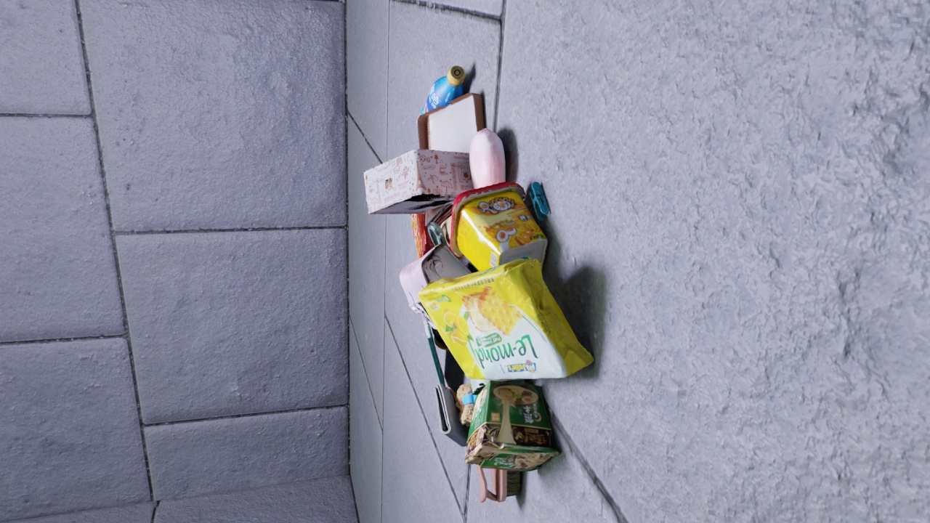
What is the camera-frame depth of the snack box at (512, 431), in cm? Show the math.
Edges: (465, 451), (558, 452)
Physical size across the view ≈ 13.5 cm
Size in pixels = √((558 - 465)² + (452 - 451)²) = 93 px
Focal length ≈ 670 px
Distance = focal length × physical size / size in pixels = 670 × 13.5 / 93 = 97.3 cm
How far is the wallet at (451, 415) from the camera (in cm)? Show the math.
Edges: (437, 385), (463, 447)
Physical size across the view ≈ 13.2 cm
Size in pixels = √((463 - 437)² + (447 - 385)²) = 67 px
Distance = focal length × physical size / size in pixels = 670 × 13.2 / 67 = 132.0 cm
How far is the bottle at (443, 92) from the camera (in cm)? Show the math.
Edges: (420, 112), (465, 74)
Physical size across the view ≈ 11.4 cm
Size in pixels = √((465 - 420)² + (112 - 74)²) = 59 px
Distance = focal length × physical size / size in pixels = 670 × 11.4 / 59 = 129.5 cm
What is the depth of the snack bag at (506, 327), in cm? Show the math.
Edges: (419, 293), (592, 361)
Physical size across the view ≈ 24.7 cm
Size in pixels = √((592 - 419)² + (361 - 293)²) = 186 px
Distance = focal length × physical size / size in pixels = 670 × 24.7 / 186 = 89.0 cm
